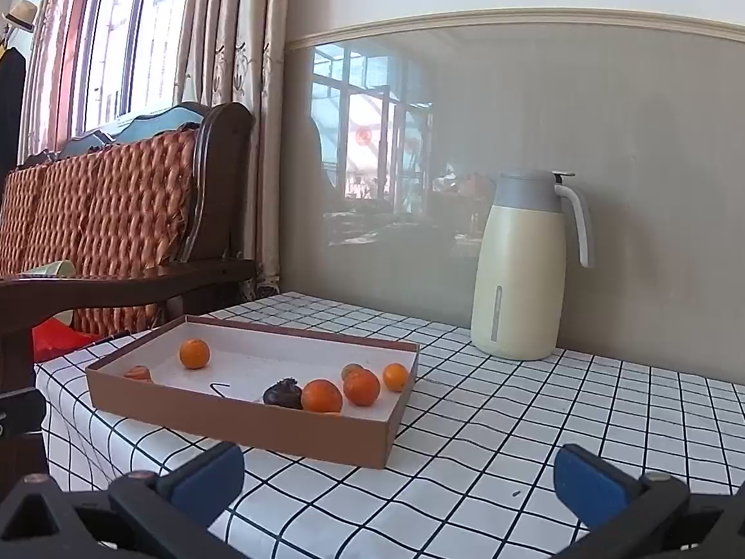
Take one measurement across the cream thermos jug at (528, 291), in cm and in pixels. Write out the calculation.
True span ≈ 26.8 cm
Edge pixels: (516, 358), (551, 172)
Span in the image = √((551 − 516)² + (358 − 172)²) = 189 px
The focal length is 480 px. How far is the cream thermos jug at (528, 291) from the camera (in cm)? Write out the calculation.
Distance = focal length × true span / span in the image = 480 × 26.8 / 189 = 68.1 cm
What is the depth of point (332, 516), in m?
0.338
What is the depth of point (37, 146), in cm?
153.9
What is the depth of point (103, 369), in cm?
46.0
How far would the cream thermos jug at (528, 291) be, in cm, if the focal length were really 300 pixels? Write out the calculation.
Distance = focal length × true span / span in the image = 300 × 26.8 / 189 = 42.5 cm
